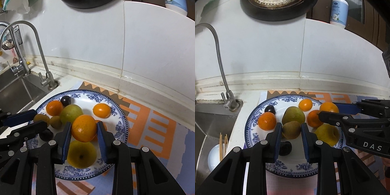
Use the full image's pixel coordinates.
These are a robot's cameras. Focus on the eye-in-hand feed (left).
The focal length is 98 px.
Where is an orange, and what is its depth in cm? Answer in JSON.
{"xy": [84, 128], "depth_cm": 10.5}
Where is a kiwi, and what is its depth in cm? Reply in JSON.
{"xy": [41, 119], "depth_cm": 13.5}
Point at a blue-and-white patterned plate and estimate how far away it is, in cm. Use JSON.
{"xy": [121, 115], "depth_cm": 19.5}
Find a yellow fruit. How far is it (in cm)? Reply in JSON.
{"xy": [82, 154], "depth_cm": 11.8}
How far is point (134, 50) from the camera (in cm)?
18.6
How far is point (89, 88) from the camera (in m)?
0.28
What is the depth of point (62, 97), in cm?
25.9
